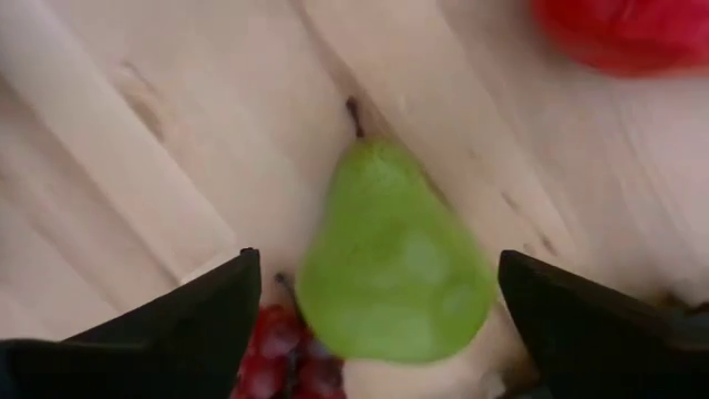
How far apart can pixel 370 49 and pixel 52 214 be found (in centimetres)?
18.6

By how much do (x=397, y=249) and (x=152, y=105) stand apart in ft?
0.442

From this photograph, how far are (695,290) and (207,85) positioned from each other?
0.257 m

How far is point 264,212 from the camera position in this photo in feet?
0.590

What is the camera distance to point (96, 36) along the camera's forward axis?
0.160 meters

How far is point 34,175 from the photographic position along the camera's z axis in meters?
0.183

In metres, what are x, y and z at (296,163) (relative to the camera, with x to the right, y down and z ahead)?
(-0.026, -0.019, 0.171)

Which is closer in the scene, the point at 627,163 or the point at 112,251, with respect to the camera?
the point at 627,163

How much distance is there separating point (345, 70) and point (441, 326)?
0.111m

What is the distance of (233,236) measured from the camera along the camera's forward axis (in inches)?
7.28

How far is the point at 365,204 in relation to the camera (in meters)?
0.127

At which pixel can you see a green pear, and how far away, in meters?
[394, 266], 0.116 meters

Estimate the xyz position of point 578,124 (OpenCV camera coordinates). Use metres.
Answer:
(0.101, -0.035, 0.157)

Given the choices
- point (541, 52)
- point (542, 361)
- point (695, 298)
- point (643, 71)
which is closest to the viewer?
point (542, 361)

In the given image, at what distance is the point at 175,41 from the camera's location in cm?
15.8

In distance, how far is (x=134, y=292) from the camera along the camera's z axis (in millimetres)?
200

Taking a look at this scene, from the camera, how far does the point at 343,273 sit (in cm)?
12.1

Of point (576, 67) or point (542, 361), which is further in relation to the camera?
point (576, 67)
